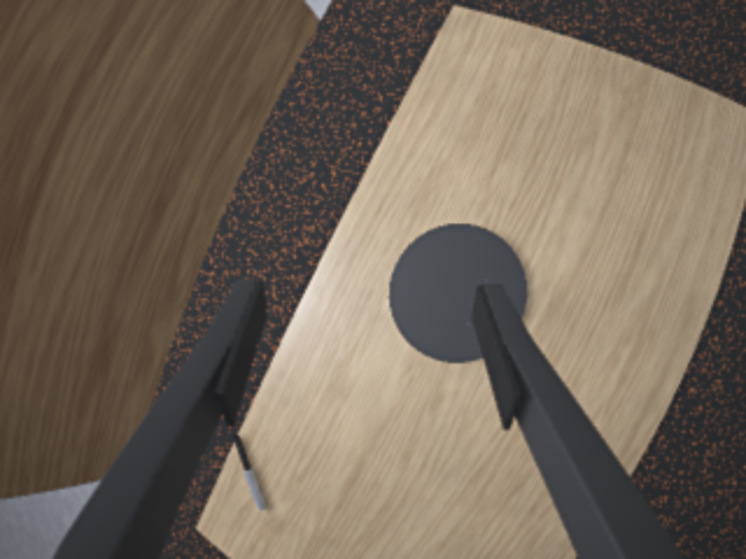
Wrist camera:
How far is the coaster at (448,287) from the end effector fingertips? The coaster sits 18.2 cm from the gripper's fingertips.
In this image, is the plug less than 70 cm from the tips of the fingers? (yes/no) Yes.
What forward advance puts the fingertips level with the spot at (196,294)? The along-axis distance from the fingertips to the spot at (196,294) works out to 20.9 cm.
